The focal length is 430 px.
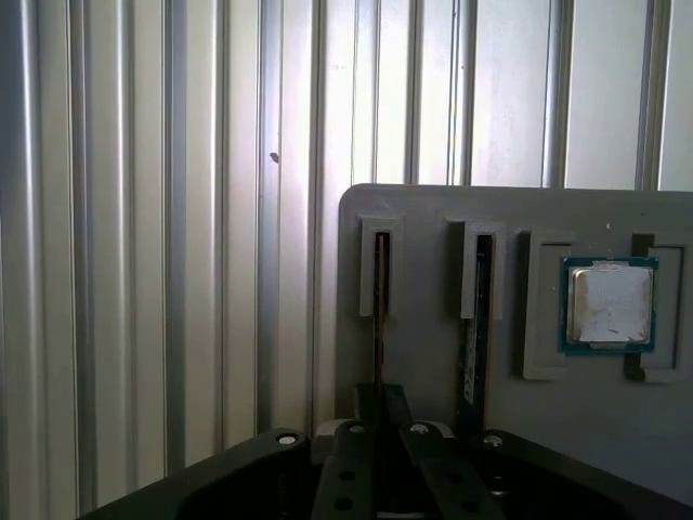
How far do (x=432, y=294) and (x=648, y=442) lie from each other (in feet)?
0.362

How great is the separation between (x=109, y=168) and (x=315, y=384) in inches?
4.93

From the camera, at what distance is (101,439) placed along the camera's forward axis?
184mm

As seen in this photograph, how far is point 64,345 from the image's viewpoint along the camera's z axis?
182 mm

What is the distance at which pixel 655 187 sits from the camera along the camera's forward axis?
0.572ft

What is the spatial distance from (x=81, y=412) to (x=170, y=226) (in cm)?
9.0

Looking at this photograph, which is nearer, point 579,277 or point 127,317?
point 579,277

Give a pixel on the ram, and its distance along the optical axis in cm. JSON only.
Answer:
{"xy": [381, 302], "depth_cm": 16.2}

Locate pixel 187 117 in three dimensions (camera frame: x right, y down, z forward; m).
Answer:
(-0.066, -0.061, 0.176)

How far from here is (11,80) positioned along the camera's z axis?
0.176 m

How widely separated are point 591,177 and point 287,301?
136 millimetres

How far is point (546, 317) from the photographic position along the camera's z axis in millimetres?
165

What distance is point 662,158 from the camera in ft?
0.572

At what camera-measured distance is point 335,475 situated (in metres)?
0.093

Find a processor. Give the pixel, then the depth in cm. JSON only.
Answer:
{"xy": [610, 304], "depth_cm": 16.1}

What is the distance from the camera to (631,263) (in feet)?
0.529

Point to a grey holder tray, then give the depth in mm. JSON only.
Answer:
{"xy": [432, 217], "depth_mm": 171}

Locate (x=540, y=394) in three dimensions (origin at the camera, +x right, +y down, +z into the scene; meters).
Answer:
(0.080, 0.054, 0.175)

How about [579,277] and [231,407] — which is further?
[231,407]
